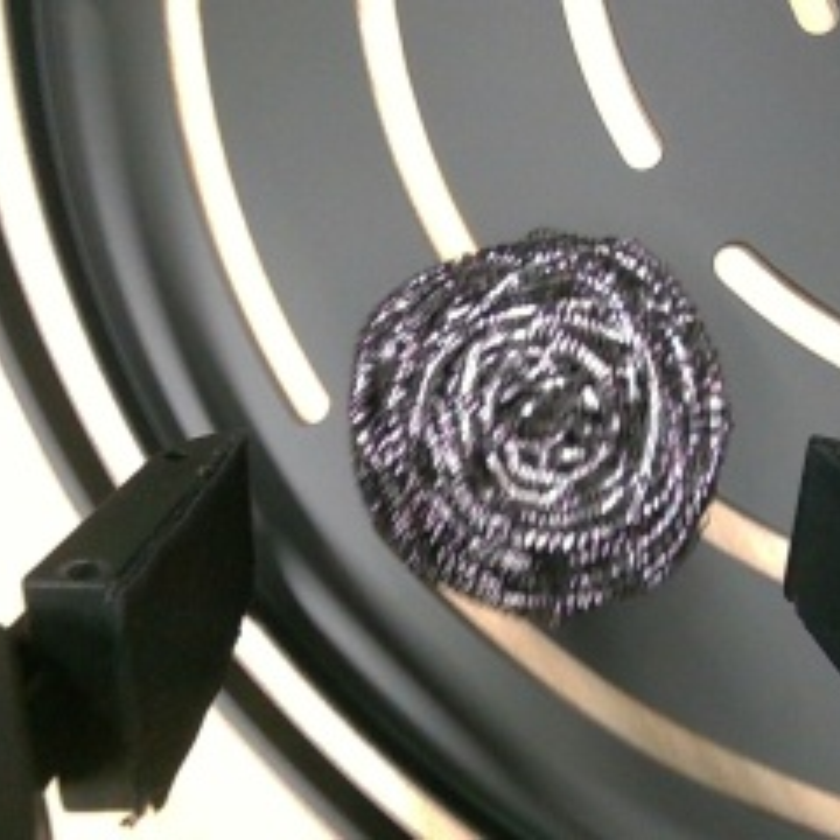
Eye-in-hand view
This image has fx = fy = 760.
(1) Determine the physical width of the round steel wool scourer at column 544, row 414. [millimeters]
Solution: 56 millimeters.
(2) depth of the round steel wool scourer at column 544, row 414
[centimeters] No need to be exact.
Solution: 11 centimeters.
